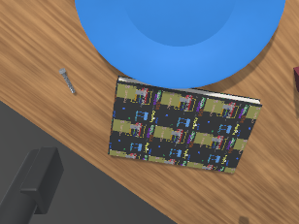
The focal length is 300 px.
Depth reading at the bolt at column 66, row 78? In inches, please.
15 inches
If I'm looking through this camera, how far away is the book at column 181, row 125? In inches, please.
16 inches
Depth estimate for the spot at pixel column 174, row 9, please. In inches, please.
13 inches
Please determine how far apart the bolt at column 66, row 78 and the book at column 181, row 125 are. In inches, please.
6 inches
What distance separates the spot at pixel column 195, row 94 from the camera? In inches, please.
15 inches
Find the difference in distance from the camera, the spot at pixel column 214, row 214 versus the spot at pixel column 198, row 134. In inches, please.
5 inches
